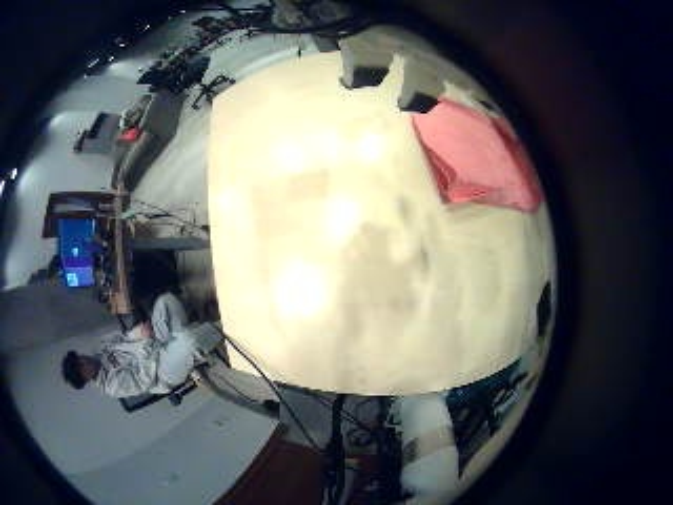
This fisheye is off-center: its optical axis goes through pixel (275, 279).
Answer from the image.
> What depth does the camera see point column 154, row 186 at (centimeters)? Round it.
about 191 cm
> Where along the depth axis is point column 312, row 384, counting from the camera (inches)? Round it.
about 10 in
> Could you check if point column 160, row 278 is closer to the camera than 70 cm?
no
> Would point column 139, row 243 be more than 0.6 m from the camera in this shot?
yes
